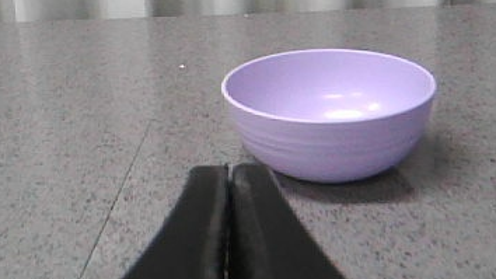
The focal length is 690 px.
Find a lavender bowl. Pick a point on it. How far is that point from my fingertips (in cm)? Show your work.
Where the fingertips would meet: at (232, 215), depth ≈ 12.0 cm
Lavender bowl: at (303, 131), depth ≈ 37.9 cm
Ahead = object depth - fingertip depth = 37.9 - 12.0 = 25.9 cm
Right of the fingertips ≈ 3.9 cm
Down from the fingertips ≈ 1.9 cm
Straight-line distance = √(ahead² + right² + down²) = √(25.9² + 3.9² + 1.9²) = 26.3 cm
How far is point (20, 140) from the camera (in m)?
0.521
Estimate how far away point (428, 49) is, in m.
0.675
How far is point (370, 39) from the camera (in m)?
0.718
